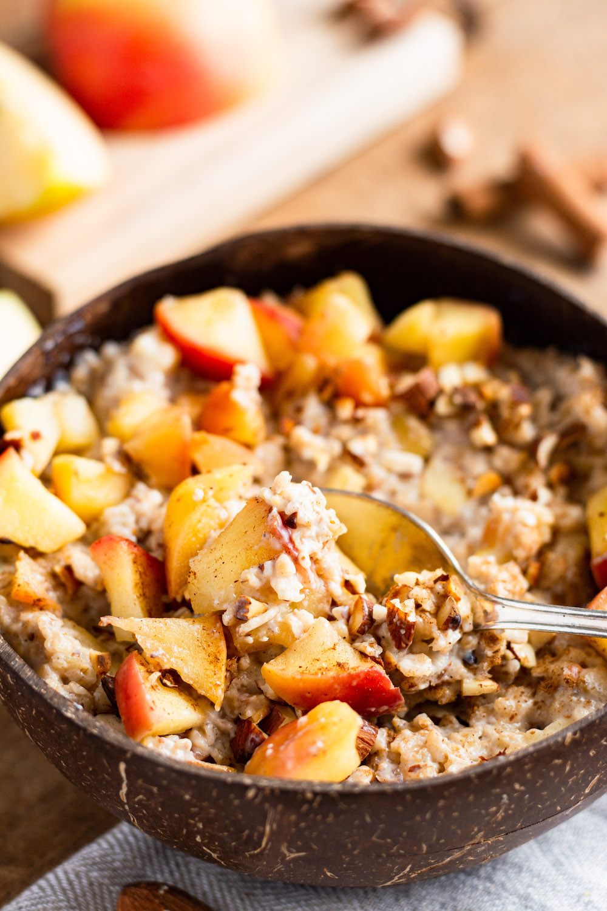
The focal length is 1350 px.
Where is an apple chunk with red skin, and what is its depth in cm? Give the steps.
Pixel: (330, 674)
Endpoints: (269, 661), (401, 696)
Size in pixels = √((401 − 269)² + (696 − 661)²) = 137 px
Real size ≈ 2.7 cm
Distance from the camera = focal length × real size ÷ size in pixels = 1350 × 2.7 ÷ 137 = 26.6 cm
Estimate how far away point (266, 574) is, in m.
0.270
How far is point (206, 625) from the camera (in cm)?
27.4
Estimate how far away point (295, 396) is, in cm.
33.5
